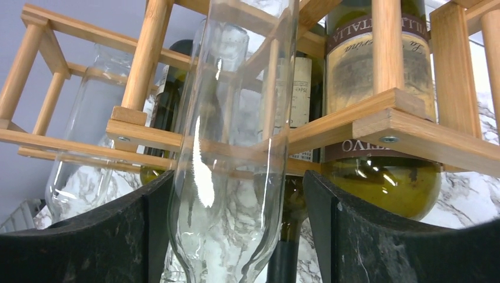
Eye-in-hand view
In the left-right direction, how far is the wine bottle at (308, 76) from the fingers? Use m. Right by 0.063 m.
The wine bottle at (308, 76): still ahead of the fingertips after they advance 0.2 m in the direction they face? Answer yes or no. No.
